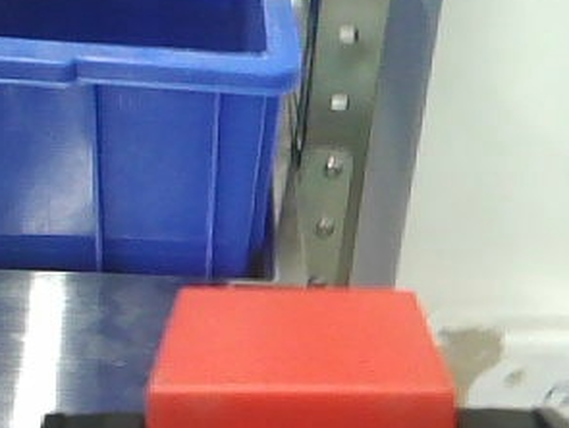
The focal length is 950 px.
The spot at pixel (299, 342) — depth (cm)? 11.5 cm.
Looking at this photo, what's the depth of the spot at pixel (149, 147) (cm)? 52.3 cm.
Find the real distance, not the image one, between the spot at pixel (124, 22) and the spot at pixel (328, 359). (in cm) 82.0 cm.
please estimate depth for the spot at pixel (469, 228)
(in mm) 822 mm.
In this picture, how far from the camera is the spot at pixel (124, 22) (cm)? 89.2 cm.
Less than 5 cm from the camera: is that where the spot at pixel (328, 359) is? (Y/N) N.
